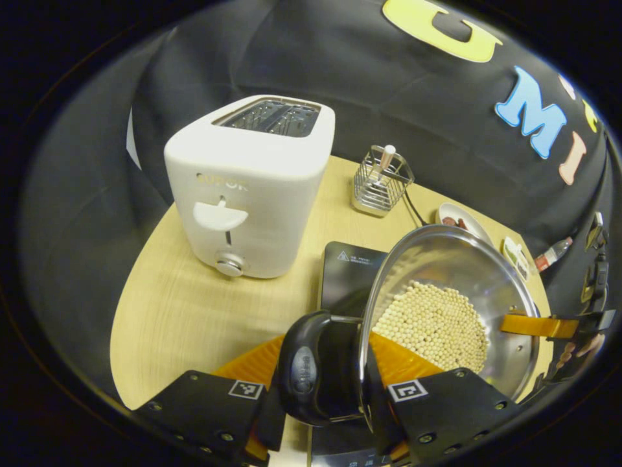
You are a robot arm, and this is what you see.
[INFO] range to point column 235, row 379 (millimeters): 69
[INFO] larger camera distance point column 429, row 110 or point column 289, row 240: point column 429, row 110
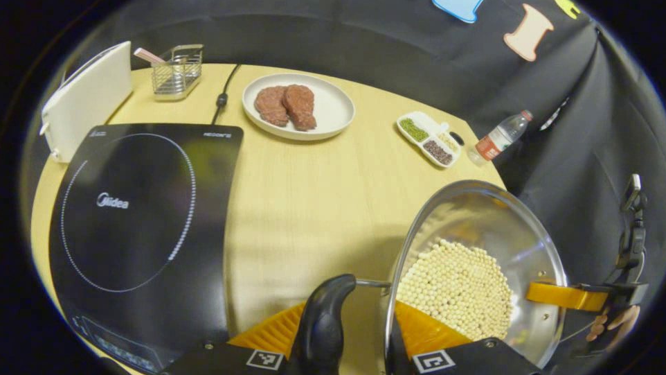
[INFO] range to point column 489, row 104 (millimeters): 654
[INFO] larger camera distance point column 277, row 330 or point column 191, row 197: point column 191, row 197
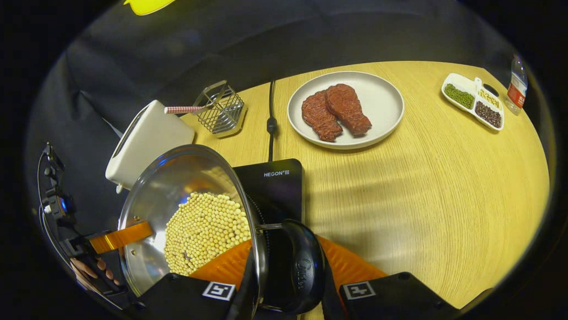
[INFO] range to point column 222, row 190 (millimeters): 201
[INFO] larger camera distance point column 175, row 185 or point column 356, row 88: point column 356, row 88
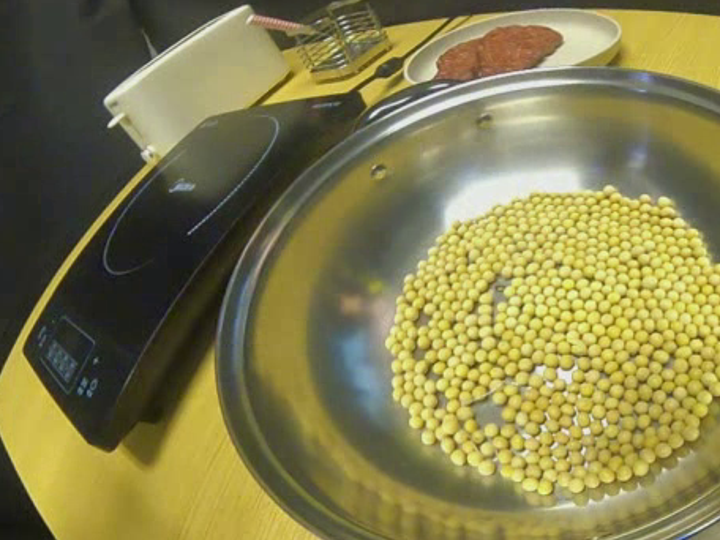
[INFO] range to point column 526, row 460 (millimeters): 171
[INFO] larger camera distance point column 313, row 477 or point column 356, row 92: point column 356, row 92
